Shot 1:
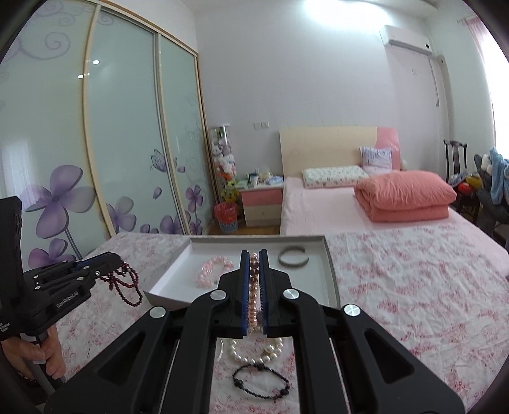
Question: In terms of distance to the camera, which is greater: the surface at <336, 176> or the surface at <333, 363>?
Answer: The surface at <336, 176>.

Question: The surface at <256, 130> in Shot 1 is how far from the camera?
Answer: 2.17 meters.

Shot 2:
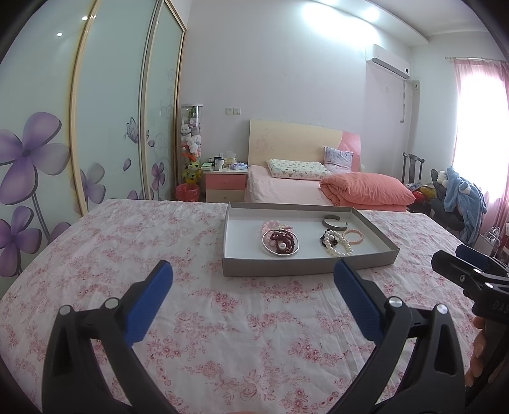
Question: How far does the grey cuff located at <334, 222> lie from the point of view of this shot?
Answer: 0.46 meters.

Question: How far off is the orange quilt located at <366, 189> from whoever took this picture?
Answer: 1.20 meters.

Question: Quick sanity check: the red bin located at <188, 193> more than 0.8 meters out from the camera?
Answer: Yes.

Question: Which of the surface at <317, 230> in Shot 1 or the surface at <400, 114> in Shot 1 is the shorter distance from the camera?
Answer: The surface at <317, 230> in Shot 1.

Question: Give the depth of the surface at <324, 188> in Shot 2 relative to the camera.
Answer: 1.64 meters.

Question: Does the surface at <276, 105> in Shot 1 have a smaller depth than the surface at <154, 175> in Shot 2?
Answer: No.

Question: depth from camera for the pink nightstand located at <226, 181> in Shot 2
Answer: 2.03 meters.

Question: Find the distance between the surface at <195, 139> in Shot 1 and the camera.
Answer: 2.01 meters.

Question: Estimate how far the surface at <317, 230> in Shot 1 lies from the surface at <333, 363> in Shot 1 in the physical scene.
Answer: 1.11 meters.

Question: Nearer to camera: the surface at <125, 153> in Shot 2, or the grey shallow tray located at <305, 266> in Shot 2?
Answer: The grey shallow tray located at <305, 266> in Shot 2.

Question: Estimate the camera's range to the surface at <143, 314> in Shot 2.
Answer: 0.06 meters.

